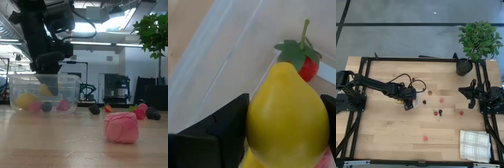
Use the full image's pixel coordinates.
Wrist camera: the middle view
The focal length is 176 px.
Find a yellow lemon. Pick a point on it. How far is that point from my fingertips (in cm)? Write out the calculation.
Where the fingertips would meet: pixel (285, 102), depth ~ 11.0 cm
Yellow lemon: pixel (287, 111), depth ~ 8.0 cm
Ahead = object depth - fingertip depth = 8.0 - 11.0 = -3.0 cm
Right of the fingertips ~ -0.2 cm
Down from the fingertips ~ -0.1 cm
Total distance = sqrt(ahead**2 + right**2 + down**2) = sqrt((-3.0)**2 + (-0.2)**2 + (-0.1)**2) = 3.0 cm
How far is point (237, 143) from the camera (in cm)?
8.1
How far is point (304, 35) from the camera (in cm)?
15.1
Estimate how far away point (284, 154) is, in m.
0.08
